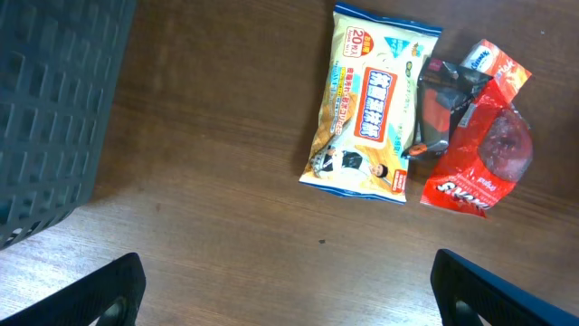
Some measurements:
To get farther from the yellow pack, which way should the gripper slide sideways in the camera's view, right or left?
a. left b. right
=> a
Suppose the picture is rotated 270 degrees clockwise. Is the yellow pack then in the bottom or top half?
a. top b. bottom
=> a
